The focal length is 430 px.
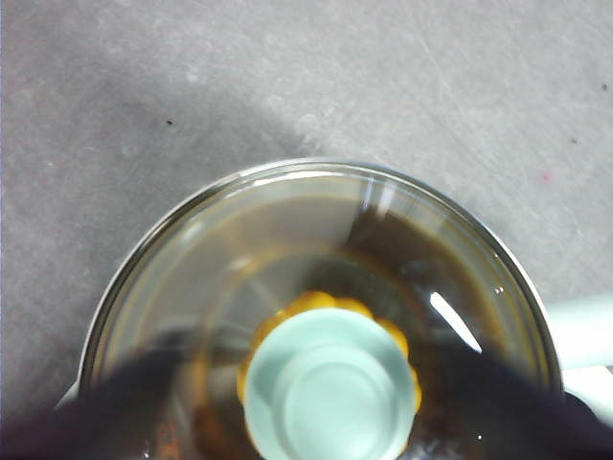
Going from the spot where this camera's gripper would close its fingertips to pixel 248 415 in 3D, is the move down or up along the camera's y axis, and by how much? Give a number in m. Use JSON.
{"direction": "down", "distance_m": 0.024}

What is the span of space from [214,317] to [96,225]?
0.584ft

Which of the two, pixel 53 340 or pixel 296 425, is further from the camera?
pixel 53 340

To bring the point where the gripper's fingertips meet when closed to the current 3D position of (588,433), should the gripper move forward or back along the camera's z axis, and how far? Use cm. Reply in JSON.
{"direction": "back", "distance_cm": 5.5}

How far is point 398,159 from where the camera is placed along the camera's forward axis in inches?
12.23

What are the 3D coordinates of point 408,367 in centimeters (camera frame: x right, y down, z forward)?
(2.9, 4.2, 13.2)

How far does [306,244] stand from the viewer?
16.9 cm

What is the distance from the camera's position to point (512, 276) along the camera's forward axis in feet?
0.53

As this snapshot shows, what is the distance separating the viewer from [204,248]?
0.526 ft

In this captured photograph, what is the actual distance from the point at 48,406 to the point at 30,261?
94mm

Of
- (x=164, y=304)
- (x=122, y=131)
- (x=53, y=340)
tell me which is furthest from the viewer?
(x=122, y=131)

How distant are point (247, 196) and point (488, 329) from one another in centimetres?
10.2

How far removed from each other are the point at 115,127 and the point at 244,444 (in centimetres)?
24.5

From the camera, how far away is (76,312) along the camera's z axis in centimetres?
28.4

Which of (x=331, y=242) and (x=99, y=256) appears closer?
(x=331, y=242)

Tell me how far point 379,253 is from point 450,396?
0.07 meters

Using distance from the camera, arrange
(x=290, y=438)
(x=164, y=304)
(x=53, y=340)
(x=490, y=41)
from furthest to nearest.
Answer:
1. (x=490, y=41)
2. (x=53, y=340)
3. (x=164, y=304)
4. (x=290, y=438)

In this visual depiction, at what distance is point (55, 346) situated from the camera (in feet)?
0.92

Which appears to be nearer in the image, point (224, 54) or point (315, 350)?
point (315, 350)

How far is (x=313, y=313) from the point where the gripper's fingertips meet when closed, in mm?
9

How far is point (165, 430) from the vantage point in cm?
10.5

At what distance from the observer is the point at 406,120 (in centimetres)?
31.6

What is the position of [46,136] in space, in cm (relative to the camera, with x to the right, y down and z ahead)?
(-18.7, -6.6, 30.6)

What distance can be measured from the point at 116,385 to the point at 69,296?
23.3cm

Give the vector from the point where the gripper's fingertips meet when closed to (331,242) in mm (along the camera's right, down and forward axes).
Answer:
(6, -25, 47)

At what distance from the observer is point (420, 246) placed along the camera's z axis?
0.17 metres

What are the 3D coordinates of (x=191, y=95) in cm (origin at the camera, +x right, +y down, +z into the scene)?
(-8.9, -9.8, 31.6)
